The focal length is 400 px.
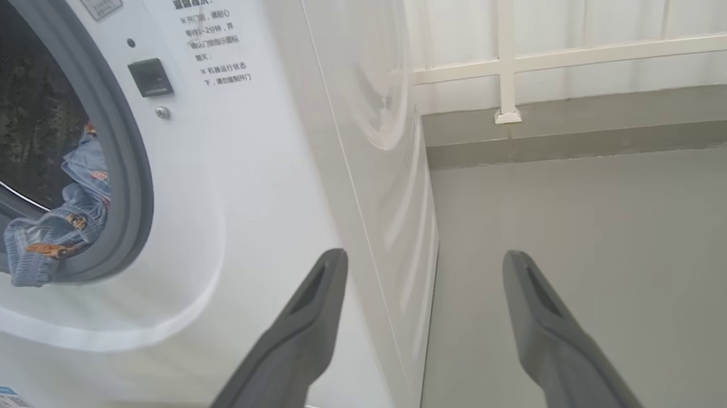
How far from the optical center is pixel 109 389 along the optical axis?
49.2cm

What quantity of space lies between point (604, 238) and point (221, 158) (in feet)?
2.24

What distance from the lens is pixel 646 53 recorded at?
0.93 metres

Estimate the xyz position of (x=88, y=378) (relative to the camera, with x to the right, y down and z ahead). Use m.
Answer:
(-0.320, 0.205, 0.490)

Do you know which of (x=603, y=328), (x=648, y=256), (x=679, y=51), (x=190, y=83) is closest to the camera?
(x=190, y=83)

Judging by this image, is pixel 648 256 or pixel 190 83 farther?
pixel 648 256

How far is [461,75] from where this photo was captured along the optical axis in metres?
1.06

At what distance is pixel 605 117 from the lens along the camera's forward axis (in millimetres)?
969

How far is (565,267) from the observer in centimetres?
65.1

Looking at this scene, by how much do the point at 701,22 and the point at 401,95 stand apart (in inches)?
35.69

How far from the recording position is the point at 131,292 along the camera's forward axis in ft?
1.34

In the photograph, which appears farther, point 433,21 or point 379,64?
point 433,21

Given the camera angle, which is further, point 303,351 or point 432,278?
point 432,278

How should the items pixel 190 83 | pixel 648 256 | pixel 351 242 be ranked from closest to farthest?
pixel 190 83 < pixel 351 242 < pixel 648 256

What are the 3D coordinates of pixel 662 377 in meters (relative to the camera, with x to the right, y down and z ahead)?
(0.369, 0.215, 0.433)

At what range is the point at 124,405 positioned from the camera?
1.674 feet

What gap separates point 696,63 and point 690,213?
1.851ft

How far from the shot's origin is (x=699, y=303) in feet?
1.67

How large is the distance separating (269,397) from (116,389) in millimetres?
536

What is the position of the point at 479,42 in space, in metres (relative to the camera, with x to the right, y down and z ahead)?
(0.306, -0.420, 1.036)

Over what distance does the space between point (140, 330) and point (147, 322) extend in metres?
0.02

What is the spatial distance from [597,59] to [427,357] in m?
0.87

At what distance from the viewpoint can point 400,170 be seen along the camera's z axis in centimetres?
50.2
